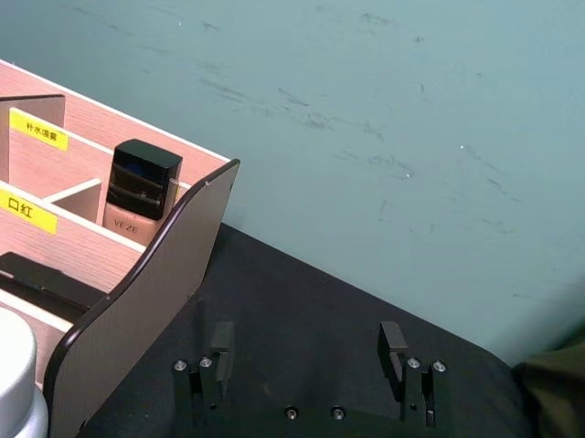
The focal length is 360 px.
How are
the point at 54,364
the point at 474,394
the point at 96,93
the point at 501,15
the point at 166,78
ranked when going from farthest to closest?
1. the point at 96,93
2. the point at 166,78
3. the point at 474,394
4. the point at 501,15
5. the point at 54,364

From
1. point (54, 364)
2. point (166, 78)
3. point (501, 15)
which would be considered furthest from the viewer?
point (166, 78)

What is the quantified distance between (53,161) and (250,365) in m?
0.22

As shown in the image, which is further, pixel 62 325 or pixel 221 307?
pixel 221 307

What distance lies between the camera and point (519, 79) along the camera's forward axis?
0.35 metres

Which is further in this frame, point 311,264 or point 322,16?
point 311,264

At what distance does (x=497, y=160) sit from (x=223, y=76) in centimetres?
32.4

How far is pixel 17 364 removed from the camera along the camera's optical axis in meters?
0.09

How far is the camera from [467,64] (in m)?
0.36

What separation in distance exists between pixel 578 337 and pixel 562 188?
0.19 meters

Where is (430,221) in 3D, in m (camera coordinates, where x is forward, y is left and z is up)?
(0.423, -0.165, -0.002)

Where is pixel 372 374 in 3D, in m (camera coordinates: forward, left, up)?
(0.336, -0.077, -0.146)

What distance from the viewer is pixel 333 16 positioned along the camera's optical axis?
37.6cm

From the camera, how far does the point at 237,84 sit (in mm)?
428

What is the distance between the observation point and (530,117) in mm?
359

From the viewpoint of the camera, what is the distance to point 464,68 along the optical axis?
359mm

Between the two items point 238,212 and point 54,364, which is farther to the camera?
point 238,212

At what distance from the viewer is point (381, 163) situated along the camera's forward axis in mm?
415

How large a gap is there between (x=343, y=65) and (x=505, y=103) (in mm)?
170

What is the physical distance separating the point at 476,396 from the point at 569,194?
232mm

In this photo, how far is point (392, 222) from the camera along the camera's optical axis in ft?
1.43

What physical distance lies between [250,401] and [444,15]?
39.0 centimetres

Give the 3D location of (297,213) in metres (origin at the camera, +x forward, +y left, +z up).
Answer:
(0.465, -0.010, 0.008)
